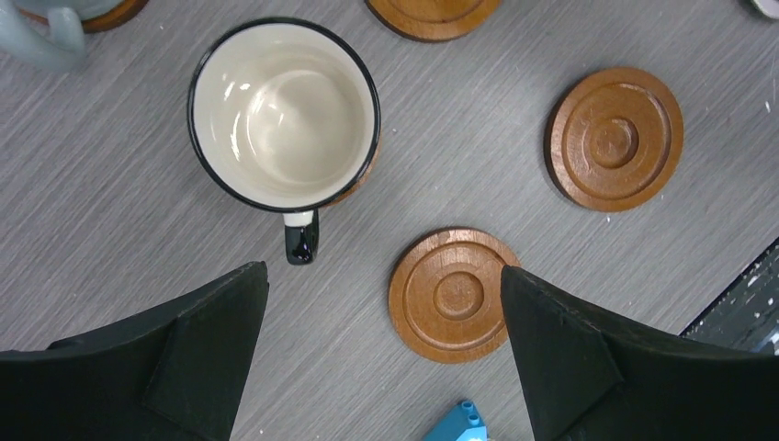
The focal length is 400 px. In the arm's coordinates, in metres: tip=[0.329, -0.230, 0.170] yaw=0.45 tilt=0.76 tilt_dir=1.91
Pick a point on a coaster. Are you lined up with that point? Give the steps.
Coaster: at (445, 285)
Going straight down, the gripper lands at: (365, 223)
Gap right in the image: about 0.062 m
Gap up in the image: about -0.049 m
Image right, in the arm's axes = (cos(yaw), sin(yaw)) = (cos(0.45), sin(0.45)) = (0.900, 0.435)
Image up, in the arm's axes = (-sin(yaw), cos(yaw)) = (-0.435, 0.900)
Move = gap right * image right + gap up * image up = 0.062 * (0.900, 0.435) + (-0.049) * (-0.435, 0.900) = (0.077, -0.017) m
Target = tip + move = (0.329, -0.230) + (0.077, -0.017) = (0.406, -0.247) m
Distance to move = sqrt(0.077^2 + (-0.017)^2) = 0.079 m
Lined up (within 0.02 m)? 0.079 >= 0.02, so no
